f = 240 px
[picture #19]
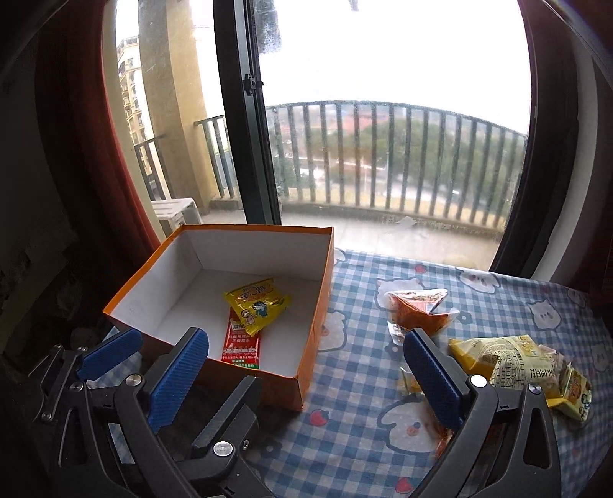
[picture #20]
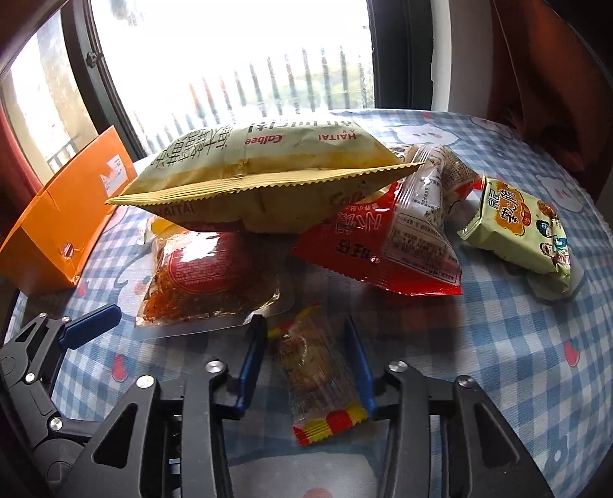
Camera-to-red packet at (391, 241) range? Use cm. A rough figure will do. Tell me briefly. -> The depth of the red packet at (391, 241) is 12 cm.
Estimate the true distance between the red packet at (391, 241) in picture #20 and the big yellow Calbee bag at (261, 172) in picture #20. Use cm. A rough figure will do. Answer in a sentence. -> From the red packet at (391, 241) in picture #20 to the big yellow Calbee bag at (261, 172) in picture #20 it is 8 cm.
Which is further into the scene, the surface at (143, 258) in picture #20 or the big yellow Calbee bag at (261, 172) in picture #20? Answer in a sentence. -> Of the surface at (143, 258) in picture #20 and the big yellow Calbee bag at (261, 172) in picture #20, the one farther from the camera is the surface at (143, 258) in picture #20.
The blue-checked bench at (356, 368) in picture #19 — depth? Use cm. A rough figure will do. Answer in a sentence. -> In camera coordinates, the blue-checked bench at (356, 368) in picture #19 has a depth of 29 cm.
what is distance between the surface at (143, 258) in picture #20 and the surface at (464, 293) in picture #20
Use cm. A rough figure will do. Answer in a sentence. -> As the crow flies, the surface at (143, 258) in picture #20 to the surface at (464, 293) in picture #20 is 27 cm.
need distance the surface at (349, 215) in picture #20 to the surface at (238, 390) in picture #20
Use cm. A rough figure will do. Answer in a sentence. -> The 3D distance between the surface at (349, 215) in picture #20 and the surface at (238, 390) in picture #20 comes to 11 cm.
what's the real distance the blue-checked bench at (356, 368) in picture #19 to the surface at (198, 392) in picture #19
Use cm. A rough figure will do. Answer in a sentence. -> Taking depth into account, the blue-checked bench at (356, 368) in picture #19 and the surface at (198, 392) in picture #19 are 22 cm apart.
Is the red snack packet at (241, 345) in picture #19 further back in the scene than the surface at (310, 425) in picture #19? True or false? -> True
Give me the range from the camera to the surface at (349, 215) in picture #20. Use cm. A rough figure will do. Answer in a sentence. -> In camera coordinates, the surface at (349, 215) in picture #20 has a depth of 13 cm.
